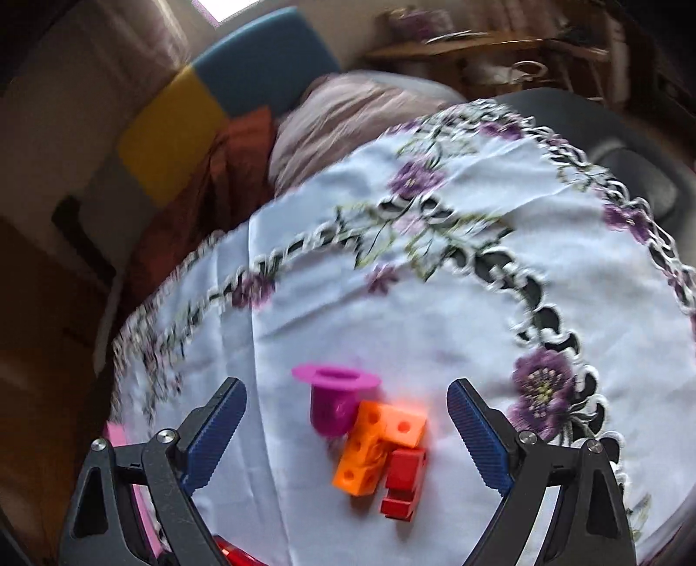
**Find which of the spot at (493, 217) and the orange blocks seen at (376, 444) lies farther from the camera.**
The spot at (493, 217) sits farther back.

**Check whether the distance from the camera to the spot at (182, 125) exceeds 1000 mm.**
No

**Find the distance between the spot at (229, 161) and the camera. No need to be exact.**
The spot at (229, 161) sits about 477 mm away.

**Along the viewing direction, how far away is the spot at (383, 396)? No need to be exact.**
Looks like 172 mm.

